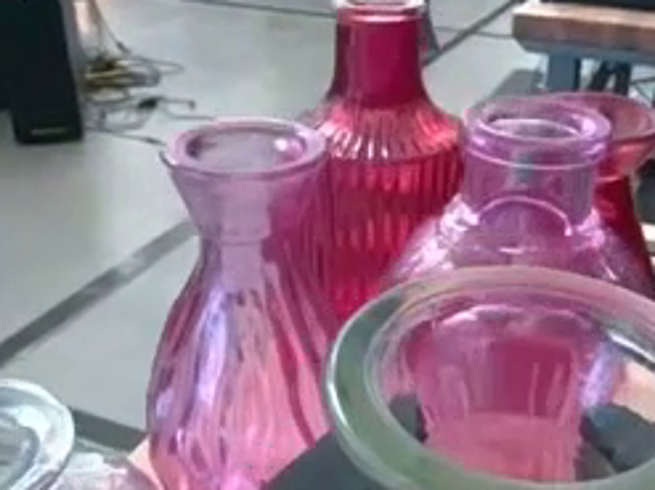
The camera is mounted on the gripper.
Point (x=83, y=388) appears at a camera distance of 208 centimeters.
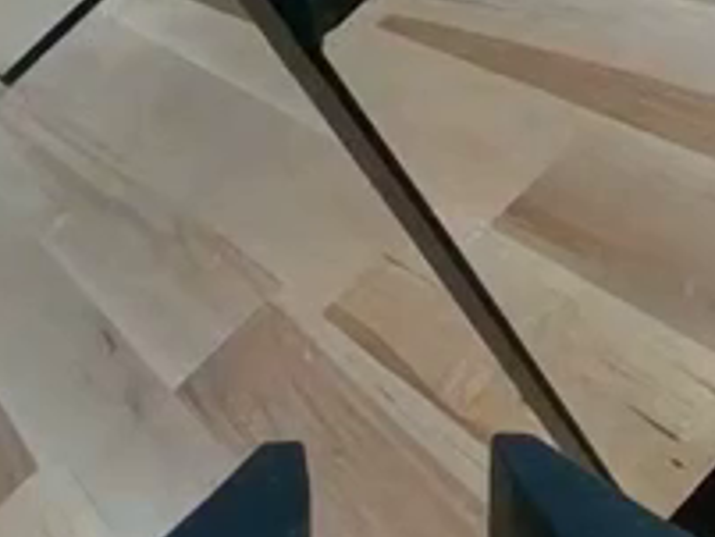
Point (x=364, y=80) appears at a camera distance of 38 centimeters.
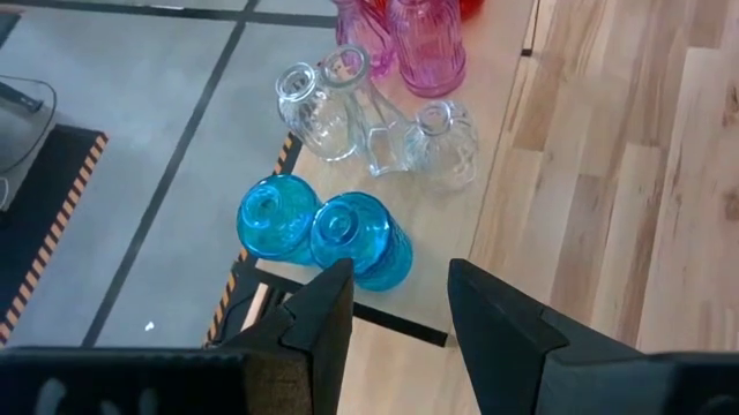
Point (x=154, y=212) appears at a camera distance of 175 centimeters.
